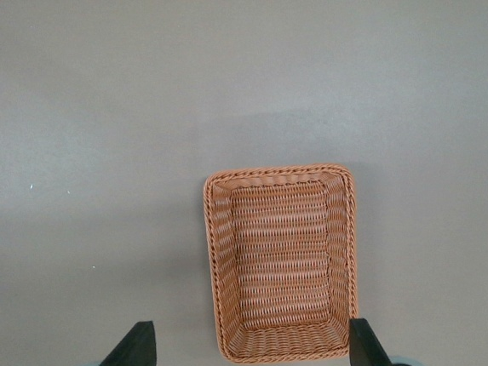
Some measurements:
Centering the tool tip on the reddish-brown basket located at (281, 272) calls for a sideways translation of three centimetres to the right.
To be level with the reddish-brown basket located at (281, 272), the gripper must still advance forty-three centimetres.
